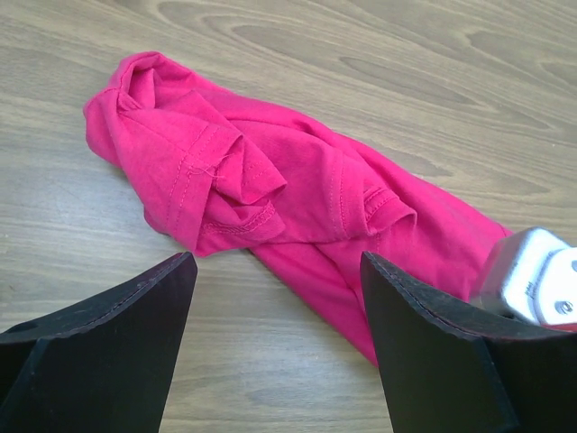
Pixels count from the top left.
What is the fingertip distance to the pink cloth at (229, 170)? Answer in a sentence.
The pink cloth sits 8.6 cm from the gripper's fingertips.
